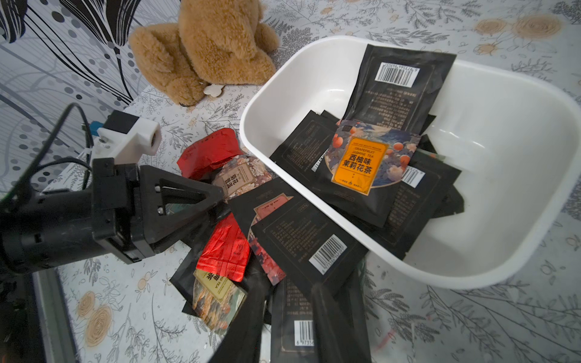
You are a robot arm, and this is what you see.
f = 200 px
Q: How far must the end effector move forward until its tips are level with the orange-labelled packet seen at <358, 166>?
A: Roughly 12 centimeters.
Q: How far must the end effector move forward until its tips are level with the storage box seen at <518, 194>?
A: Roughly 7 centimeters.
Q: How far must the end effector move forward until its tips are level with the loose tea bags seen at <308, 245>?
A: Roughly 8 centimeters.
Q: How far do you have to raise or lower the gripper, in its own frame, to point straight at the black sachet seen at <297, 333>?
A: Go 9 centimeters down.
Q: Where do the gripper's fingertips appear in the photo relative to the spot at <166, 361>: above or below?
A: The gripper's fingertips appear above the spot at <166, 361> in the photo.
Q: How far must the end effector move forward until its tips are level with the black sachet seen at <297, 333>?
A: Roughly 3 centimeters.
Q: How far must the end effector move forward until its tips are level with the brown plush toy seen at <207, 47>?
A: Roughly 29 centimeters.
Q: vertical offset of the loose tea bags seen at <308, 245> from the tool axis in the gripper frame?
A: Move 4 centimeters down.
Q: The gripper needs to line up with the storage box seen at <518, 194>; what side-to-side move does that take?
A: Best guess: 17 centimeters right.
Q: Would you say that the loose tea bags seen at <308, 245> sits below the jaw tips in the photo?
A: No.
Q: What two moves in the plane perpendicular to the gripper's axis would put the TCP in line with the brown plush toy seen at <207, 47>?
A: Go 12 centimeters left and 12 centimeters up.
